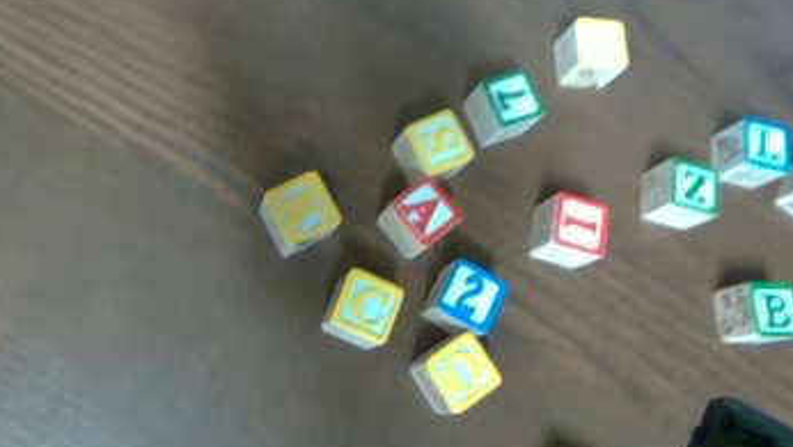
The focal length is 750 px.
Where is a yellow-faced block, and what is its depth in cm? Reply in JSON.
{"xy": [429, 147], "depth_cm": 39.9}
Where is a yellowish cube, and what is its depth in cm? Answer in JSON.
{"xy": [299, 205], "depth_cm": 37.6}
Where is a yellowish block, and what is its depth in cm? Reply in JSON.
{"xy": [592, 56], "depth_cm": 43.6}
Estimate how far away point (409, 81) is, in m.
0.443
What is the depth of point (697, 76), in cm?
48.2
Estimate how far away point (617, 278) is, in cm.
42.9
